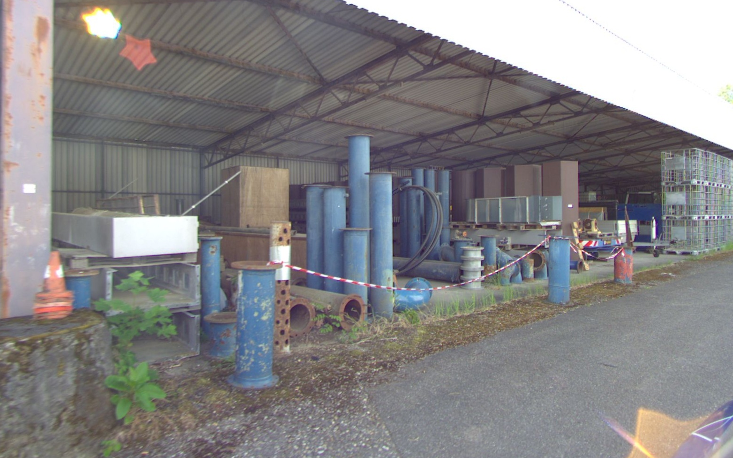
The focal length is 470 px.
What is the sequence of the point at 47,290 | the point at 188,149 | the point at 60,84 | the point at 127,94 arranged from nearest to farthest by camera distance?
the point at 47,290, the point at 60,84, the point at 127,94, the point at 188,149

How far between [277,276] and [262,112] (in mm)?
8676

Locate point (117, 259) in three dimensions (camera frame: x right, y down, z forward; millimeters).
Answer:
(-2600, 310, 4698)

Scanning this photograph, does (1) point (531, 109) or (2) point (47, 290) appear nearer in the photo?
(2) point (47, 290)

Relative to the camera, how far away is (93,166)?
1611cm

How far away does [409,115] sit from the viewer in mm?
17123

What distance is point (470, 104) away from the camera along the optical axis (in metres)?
16.6

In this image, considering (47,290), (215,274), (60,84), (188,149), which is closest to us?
(47,290)

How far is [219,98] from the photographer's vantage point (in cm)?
1339

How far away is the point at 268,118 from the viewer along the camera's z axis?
49.1 feet

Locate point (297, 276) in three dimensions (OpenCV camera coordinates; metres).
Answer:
(-1.16, 0.76, 7.74)

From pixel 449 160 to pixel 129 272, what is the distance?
2401 cm

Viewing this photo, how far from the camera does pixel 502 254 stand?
997 cm

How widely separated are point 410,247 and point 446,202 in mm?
2063

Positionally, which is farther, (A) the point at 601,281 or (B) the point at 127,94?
(B) the point at 127,94

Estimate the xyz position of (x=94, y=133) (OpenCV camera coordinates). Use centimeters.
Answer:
(-971, -327, 1577)

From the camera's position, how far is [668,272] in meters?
11.5

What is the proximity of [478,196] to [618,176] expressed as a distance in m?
35.6

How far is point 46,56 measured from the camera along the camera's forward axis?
3.37 m

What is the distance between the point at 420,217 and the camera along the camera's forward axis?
1156cm

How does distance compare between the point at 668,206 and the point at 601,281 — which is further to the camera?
the point at 668,206

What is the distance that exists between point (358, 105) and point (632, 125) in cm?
1332

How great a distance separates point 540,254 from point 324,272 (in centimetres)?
571
